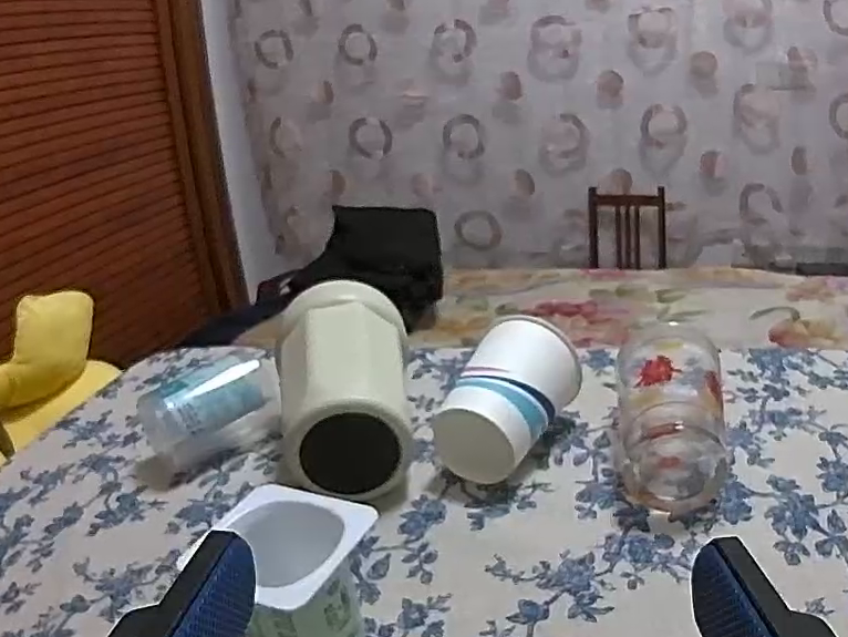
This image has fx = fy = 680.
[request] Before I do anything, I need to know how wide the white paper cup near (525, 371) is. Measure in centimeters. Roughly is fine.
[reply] 6 centimeters.
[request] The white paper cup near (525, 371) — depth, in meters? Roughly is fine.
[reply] 0.37 meters.
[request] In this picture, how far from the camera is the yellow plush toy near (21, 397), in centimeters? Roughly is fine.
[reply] 69 centimeters.
